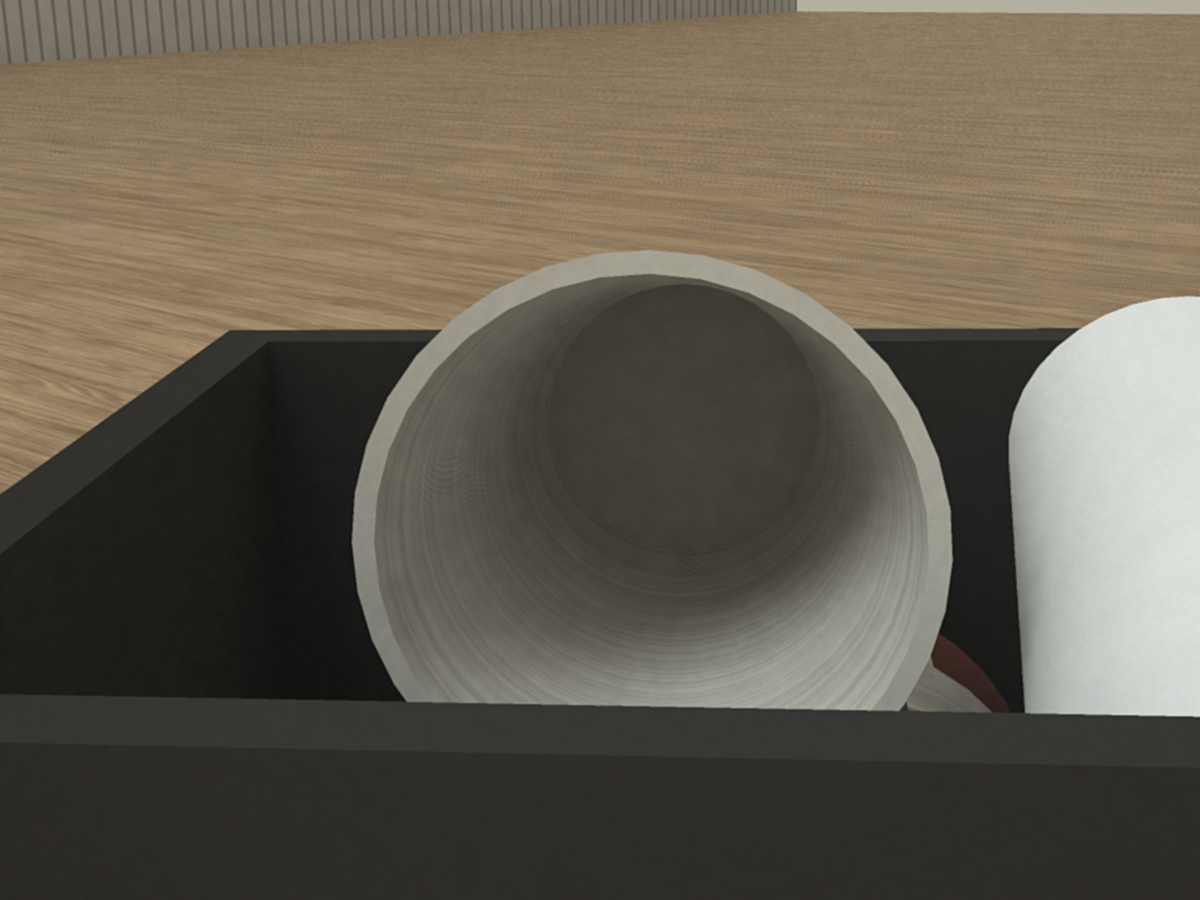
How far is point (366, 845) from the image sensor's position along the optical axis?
0.18m

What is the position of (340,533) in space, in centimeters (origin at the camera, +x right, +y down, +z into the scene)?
(-5.6, 1.8, 36.9)

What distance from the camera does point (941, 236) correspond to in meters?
1.20

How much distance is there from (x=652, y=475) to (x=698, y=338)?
0.088 ft

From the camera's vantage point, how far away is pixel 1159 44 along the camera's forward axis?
3.36 metres

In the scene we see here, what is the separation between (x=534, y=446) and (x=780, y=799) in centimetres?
14.3

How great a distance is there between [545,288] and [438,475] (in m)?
0.04

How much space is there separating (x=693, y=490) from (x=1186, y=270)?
82.8cm

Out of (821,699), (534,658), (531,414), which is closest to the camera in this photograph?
(821,699)

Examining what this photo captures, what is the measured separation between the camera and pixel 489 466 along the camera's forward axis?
0.28m

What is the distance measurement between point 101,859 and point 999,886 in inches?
3.63

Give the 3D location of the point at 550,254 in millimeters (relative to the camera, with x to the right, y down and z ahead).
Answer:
(-34, -133, 1167)

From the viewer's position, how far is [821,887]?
0.565 ft

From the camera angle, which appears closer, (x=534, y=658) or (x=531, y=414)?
(x=534, y=658)

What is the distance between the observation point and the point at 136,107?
2.43 m

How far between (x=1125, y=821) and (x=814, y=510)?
0.13m

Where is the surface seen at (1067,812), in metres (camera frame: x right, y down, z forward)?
(0.046, 0.035, 0.168)

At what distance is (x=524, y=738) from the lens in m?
0.17

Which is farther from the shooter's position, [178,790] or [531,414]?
[531,414]

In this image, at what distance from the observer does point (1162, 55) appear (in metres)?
3.04

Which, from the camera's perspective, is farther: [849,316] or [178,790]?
[849,316]

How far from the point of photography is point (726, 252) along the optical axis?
45.66 inches

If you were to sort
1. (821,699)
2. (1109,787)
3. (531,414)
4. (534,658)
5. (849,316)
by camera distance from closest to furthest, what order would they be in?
(1109,787) → (821,699) → (534,658) → (531,414) → (849,316)
